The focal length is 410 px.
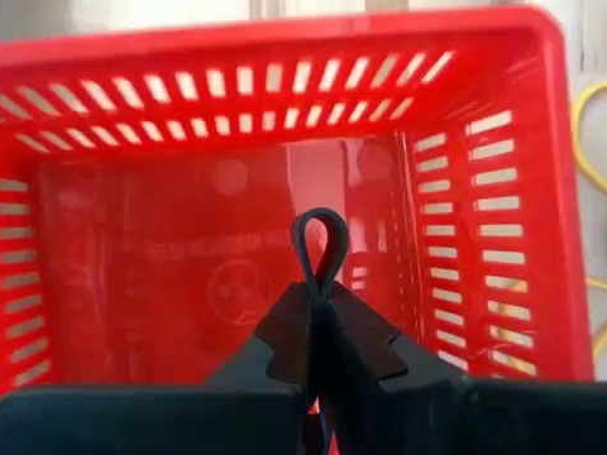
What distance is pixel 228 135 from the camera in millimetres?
125

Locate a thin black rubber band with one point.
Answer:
(320, 250)

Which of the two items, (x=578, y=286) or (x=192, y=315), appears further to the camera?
(x=192, y=315)

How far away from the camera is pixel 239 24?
0.079 meters

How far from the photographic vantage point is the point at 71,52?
76 mm

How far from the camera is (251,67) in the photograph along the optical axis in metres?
0.091

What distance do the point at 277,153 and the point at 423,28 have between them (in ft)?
0.201

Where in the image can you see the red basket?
[478,164]

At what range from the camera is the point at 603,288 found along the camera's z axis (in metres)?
0.155

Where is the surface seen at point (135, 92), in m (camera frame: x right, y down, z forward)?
(-0.040, -0.032, 0.096)

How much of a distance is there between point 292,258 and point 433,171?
0.053 metres

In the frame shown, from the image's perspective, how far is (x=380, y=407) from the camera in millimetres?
58

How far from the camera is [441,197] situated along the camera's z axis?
12.8 cm

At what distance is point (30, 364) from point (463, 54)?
0.469 ft

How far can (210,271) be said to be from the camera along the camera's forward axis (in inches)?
5.25

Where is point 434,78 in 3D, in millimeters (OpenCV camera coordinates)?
(33, -38, 107)

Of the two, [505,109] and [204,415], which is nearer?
[204,415]

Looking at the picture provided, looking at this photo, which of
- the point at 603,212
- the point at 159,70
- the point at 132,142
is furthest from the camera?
the point at 603,212
